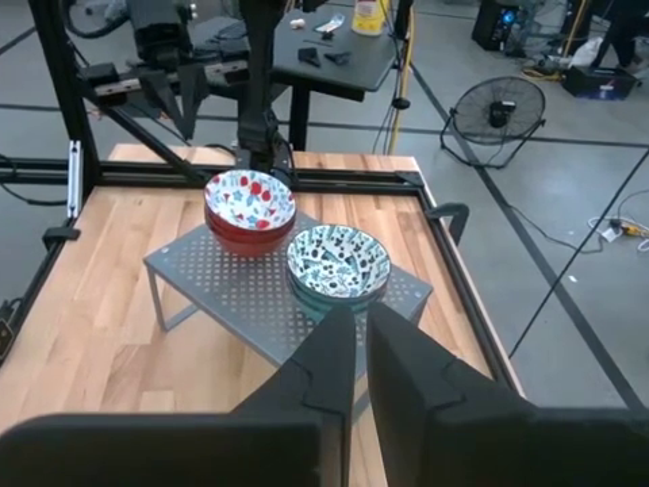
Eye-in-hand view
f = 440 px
Estimate how far from the lens pixel (560, 238) is. Reply in plain English. Pixel (560, 238) appears at a camera distance of 93.4 inches.
For the log: distance between pixel (227, 364) and pixel (210, 199)? Reply in plain English. In the real scene, pixel (227, 364) and pixel (210, 199) are separated by 9.6 inches, point to point.
Estimate the real-world distance between pixel (560, 238) and pixel (195, 318). Reply in plain English. The actual distance between pixel (560, 238) and pixel (195, 318) is close to 88.5 inches.
How far is pixel (210, 199) from where the picture was taken? Reply in plain English. Pixel (210, 199) lies at roughly 22.2 inches from the camera.
Estimate how far from the lens pixel (195, 318) is. Reply in plain English. From the viewpoint of this photo, pixel (195, 318) is 27.1 inches away.
